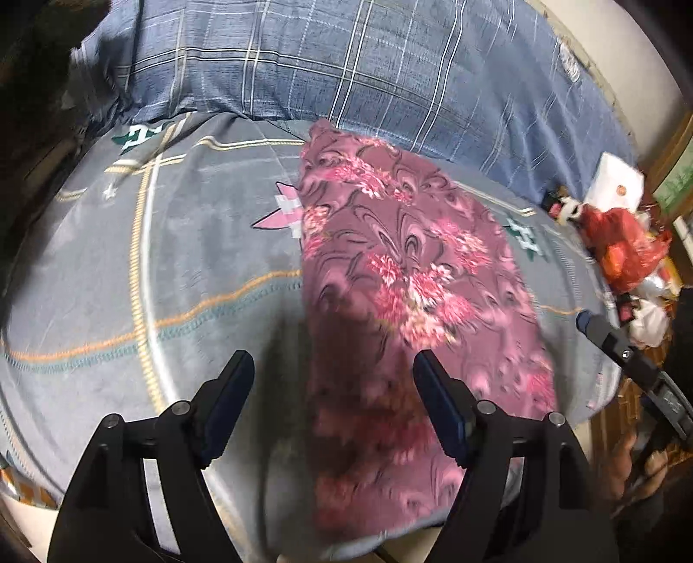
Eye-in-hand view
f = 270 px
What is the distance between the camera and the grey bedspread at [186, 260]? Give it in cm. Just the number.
16.7
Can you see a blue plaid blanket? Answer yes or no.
yes
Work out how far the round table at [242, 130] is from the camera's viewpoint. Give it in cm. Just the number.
not visible
